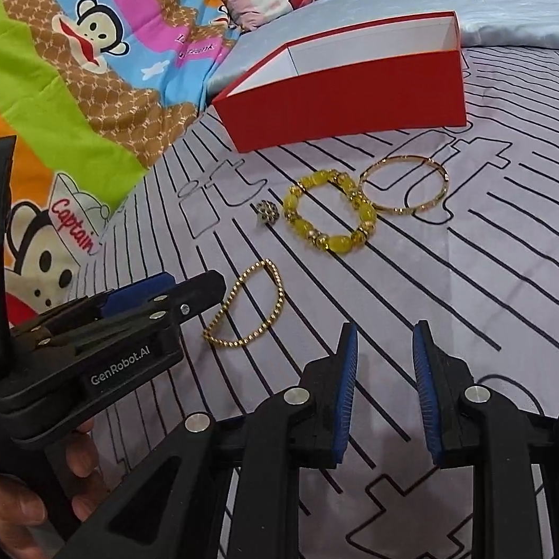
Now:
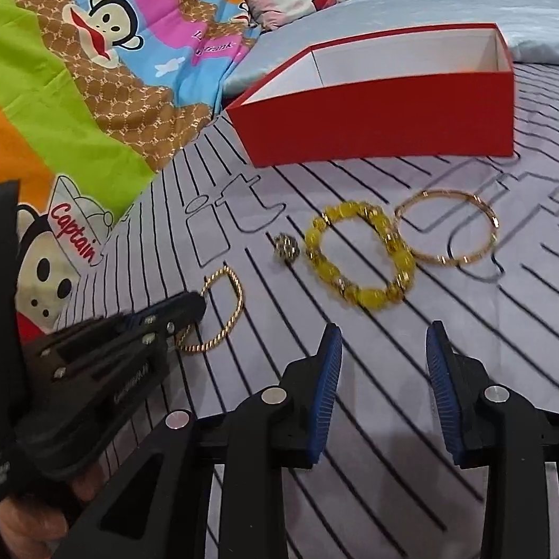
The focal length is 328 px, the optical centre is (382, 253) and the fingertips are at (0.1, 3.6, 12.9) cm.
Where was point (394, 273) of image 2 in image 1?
[358, 223]
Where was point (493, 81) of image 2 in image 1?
[442, 59]
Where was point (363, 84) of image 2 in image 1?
[332, 70]
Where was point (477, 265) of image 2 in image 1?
[430, 212]
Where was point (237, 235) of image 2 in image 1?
[225, 209]
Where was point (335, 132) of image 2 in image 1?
[310, 116]
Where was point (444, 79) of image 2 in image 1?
[401, 62]
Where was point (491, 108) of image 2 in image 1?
[443, 84]
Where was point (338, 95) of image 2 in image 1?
[311, 82]
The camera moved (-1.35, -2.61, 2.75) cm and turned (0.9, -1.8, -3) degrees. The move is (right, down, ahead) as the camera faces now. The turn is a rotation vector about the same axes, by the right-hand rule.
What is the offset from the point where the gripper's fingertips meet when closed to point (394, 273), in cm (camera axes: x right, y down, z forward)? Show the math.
In image 1: (358, 223)
Lens distortion: small
With the camera's turn undone = (358, 223) rotated by (-0.9, 1.8, 3) degrees = (370, 227)
Shift in y = 227 − 273 = -46 px
Pixels from centre = 227 − 253 = -26 px
Depth = (focal length × move down − pixels from centre × move ahead) / shift = (328 × (-2.61) − (-26) × 2.75) / (-46) = (-856.08 − (-71.5)) / (-46) = -784.58 / (-46) = 17.1 cm
Right of the camera = (x − centre x) × depth / focal length = (394 − 382) × 17.1 / 328 = 0.6 cm
Down from the camera = (y − centre y) × depth / focal length = (273 − 253) × 17.1 / 328 = 1.0 cm
From the fingertips = (right, down, depth) − fingertips = (0.6, 1.0, 17.1) − (0.1, 3.6, 12.9) = (0.5, -2.6, 4.2) cm
Would closing now pinch that exact spot? no
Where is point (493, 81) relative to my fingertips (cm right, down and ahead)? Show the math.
In image 1: (442, 59)
Lens distortion: too large to triangulate
Depth by eye ≈ 17.6 cm
Right of the camera ≈ 6.9 cm
Down from the camera ≈ -10.7 cm
From the fingertips = (right, down, depth) − fingertips = (6.9, -10.7, 17.6) − (0.1, 3.6, 12.9) = (6.8, -14.3, 4.7) cm
Would closing now pinch that exact spot? no
